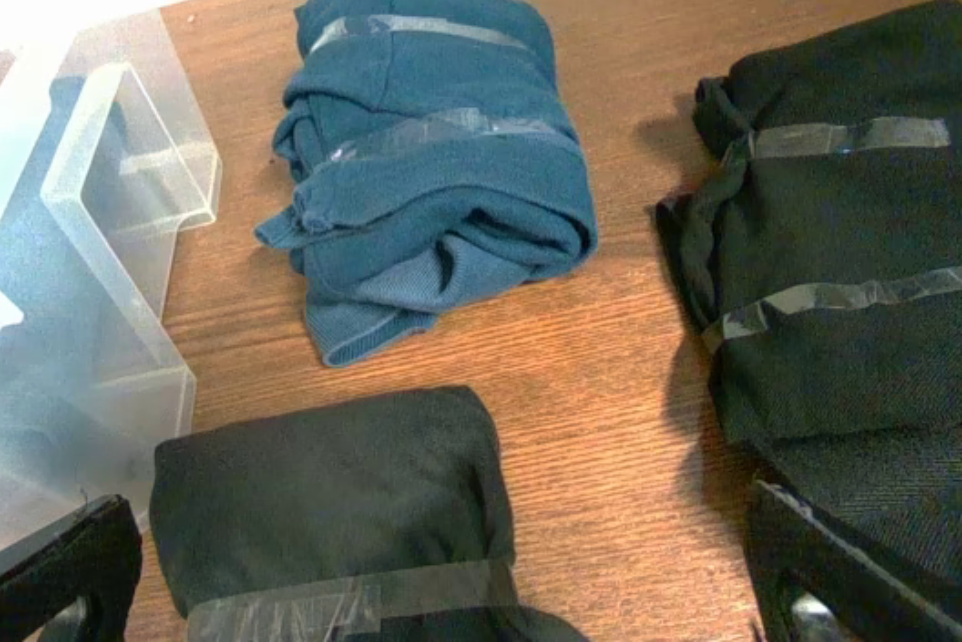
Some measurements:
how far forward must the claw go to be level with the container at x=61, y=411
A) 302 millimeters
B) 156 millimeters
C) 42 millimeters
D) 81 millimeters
D)
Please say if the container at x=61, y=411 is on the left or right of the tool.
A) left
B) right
A)
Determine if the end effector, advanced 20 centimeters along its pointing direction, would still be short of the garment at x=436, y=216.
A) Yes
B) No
B)
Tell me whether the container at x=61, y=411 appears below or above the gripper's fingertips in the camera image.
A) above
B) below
A)
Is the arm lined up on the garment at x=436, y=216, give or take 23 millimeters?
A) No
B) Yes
B)
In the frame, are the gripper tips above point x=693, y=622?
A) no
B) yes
B)
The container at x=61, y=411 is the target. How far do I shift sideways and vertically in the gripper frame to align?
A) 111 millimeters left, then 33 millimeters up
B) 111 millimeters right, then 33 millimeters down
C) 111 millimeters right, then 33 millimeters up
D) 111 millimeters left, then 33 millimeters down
D)
